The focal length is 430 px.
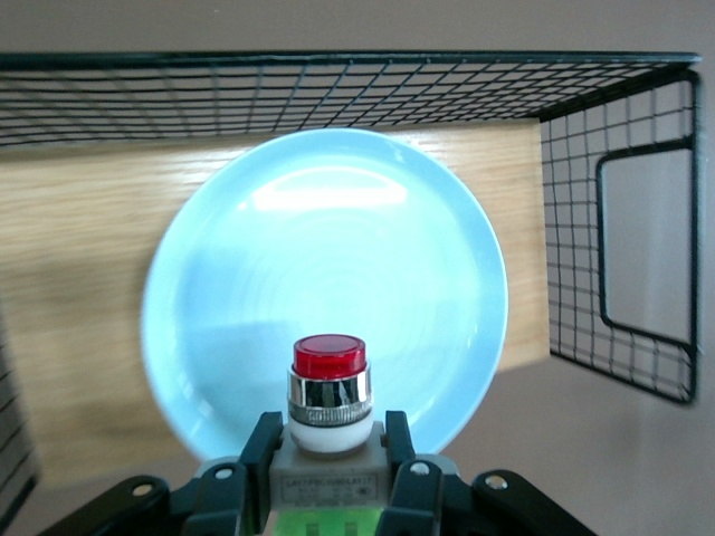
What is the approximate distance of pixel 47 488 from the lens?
21.6cm

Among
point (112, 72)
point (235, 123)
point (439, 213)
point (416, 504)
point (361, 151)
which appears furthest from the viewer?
point (439, 213)

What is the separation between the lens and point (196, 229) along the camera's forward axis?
8.15 inches

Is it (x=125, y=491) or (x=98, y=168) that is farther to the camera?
(x=98, y=168)

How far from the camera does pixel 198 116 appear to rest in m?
0.18

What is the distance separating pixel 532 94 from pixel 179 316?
8.39 inches

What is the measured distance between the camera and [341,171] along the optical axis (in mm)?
231

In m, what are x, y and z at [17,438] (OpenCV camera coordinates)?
(-0.163, 0.078, 0.204)

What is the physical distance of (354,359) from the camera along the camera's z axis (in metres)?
0.13

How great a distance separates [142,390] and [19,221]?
10.1 cm

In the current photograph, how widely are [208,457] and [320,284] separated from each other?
0.334ft

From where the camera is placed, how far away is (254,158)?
8.07 inches

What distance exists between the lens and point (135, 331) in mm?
226

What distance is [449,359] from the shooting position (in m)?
0.26

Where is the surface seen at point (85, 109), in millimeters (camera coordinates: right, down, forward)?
(-102, -60, 158)

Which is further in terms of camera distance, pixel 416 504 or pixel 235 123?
pixel 235 123

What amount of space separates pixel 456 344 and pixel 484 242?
0.06 meters

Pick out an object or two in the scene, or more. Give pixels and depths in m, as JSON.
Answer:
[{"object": "red button", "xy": [329, 385], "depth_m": 0.129}]
